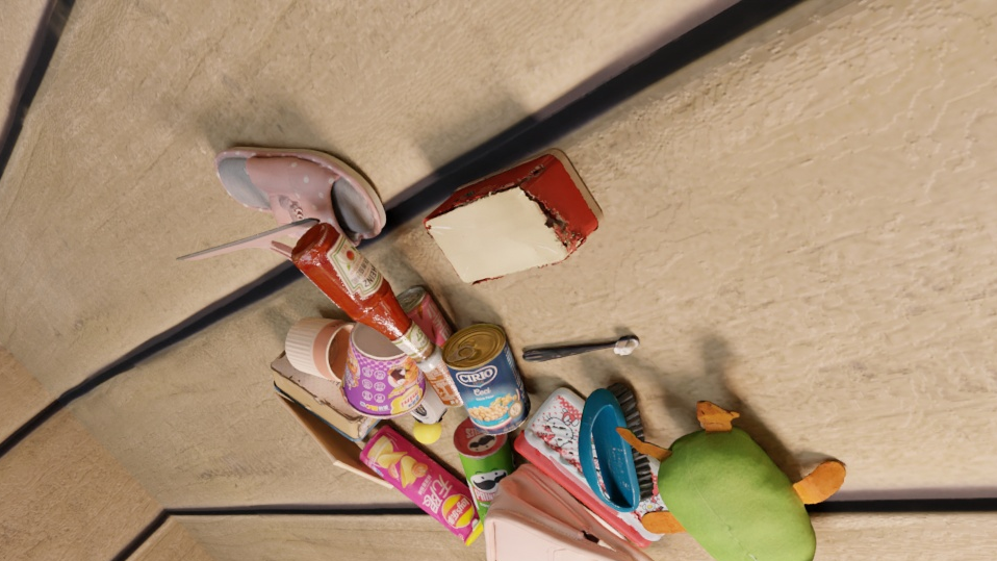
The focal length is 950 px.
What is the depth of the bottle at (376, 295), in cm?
104.4
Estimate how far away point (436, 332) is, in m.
1.111
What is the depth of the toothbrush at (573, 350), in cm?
100.8
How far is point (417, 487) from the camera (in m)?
1.386
